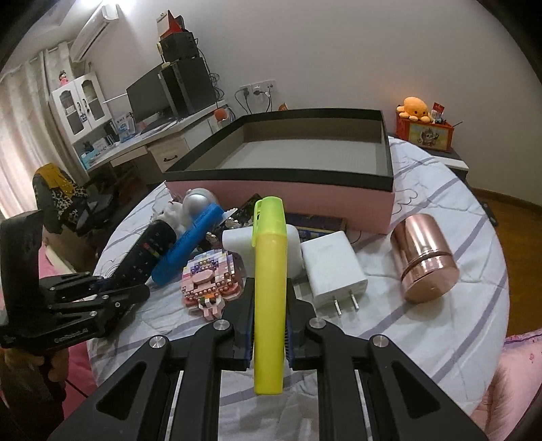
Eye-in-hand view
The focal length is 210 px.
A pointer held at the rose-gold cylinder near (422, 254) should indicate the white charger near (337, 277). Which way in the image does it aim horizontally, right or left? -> Left
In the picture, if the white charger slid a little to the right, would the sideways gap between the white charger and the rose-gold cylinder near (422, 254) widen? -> No
